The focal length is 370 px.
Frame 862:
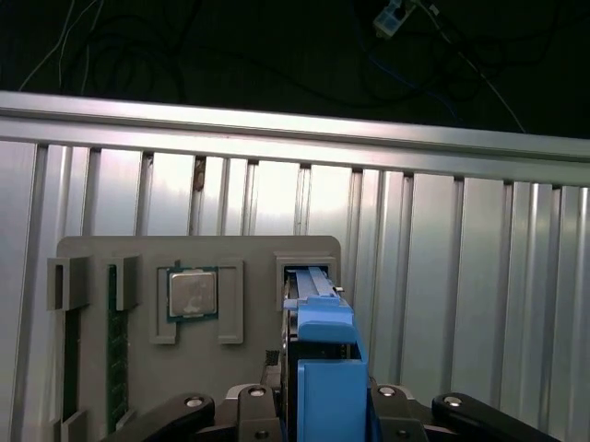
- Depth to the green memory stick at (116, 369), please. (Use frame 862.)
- 250mm
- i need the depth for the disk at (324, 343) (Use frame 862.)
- 116mm
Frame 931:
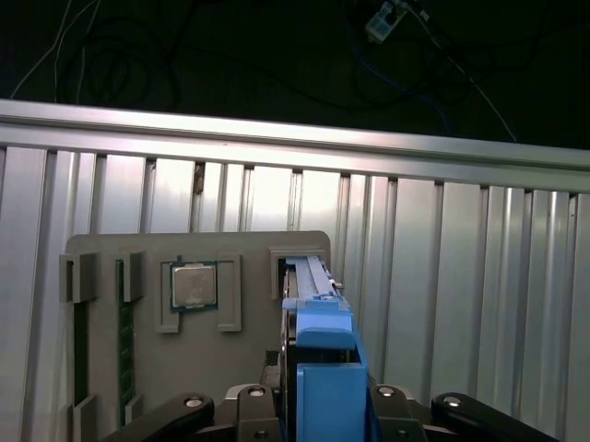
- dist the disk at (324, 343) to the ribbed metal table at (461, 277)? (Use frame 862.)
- 203mm
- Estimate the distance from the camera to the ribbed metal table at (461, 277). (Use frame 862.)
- 280mm
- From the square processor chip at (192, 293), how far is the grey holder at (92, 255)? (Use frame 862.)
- 78mm
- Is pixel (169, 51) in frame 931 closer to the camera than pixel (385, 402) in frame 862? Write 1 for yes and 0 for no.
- 0
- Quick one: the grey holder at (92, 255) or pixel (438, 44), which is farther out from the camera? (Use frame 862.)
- pixel (438, 44)
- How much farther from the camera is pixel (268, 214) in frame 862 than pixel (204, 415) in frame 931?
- 174mm
